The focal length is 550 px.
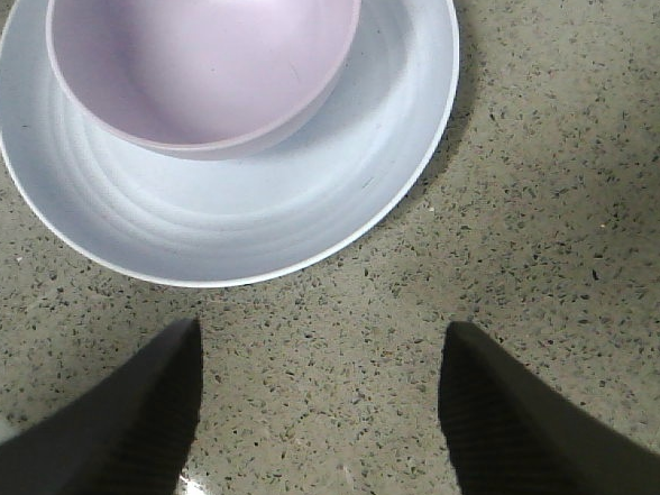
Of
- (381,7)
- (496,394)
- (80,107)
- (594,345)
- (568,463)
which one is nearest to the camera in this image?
(568,463)

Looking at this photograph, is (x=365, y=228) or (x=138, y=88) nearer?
(x=365, y=228)

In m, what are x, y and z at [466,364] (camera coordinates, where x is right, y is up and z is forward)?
(0.025, -0.021, 0.103)

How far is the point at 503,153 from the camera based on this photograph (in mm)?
266

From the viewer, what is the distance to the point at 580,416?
82 millimetres

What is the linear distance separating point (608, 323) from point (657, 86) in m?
0.120

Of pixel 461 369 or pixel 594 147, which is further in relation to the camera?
pixel 594 147

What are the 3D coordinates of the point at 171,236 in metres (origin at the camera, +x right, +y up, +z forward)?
(-0.075, 0.005, 0.262)

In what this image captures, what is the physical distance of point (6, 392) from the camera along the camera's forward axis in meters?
0.265

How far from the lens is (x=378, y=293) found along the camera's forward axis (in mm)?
257

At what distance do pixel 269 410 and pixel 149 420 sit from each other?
0.172 m

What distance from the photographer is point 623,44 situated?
0.902 ft

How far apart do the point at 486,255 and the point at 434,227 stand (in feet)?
0.087

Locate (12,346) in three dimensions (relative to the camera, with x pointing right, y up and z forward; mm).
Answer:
(-153, -47, 269)

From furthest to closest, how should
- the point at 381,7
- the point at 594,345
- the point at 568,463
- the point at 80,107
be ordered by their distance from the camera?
1. the point at 381,7
2. the point at 594,345
3. the point at 80,107
4. the point at 568,463

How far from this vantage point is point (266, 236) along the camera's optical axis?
0.257 m

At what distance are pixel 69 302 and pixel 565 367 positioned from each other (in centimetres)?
23.1

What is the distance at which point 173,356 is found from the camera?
0.320ft

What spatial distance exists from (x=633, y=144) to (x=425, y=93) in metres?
0.102

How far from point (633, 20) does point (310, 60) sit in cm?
16.5

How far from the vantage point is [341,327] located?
0.839 ft

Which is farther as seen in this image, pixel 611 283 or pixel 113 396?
pixel 611 283

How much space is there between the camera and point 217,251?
256 millimetres
